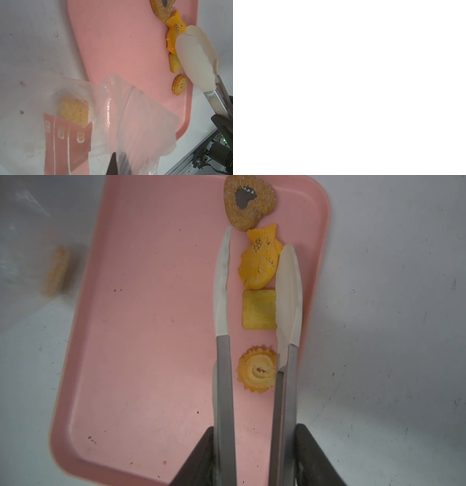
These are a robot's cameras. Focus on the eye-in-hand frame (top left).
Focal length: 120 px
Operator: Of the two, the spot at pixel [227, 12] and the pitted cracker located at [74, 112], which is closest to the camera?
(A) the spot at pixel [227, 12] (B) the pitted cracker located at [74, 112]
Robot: B
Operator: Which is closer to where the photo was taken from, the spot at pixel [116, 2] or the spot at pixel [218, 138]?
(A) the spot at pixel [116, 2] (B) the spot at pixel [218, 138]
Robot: A
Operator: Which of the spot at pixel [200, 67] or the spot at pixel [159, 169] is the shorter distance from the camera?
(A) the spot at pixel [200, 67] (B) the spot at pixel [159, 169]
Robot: A
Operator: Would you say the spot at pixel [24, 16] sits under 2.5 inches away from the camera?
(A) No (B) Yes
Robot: A
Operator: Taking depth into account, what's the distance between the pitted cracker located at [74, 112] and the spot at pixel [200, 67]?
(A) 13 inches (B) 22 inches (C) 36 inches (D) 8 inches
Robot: D
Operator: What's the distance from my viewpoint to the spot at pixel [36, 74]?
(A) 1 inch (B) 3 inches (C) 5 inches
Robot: C
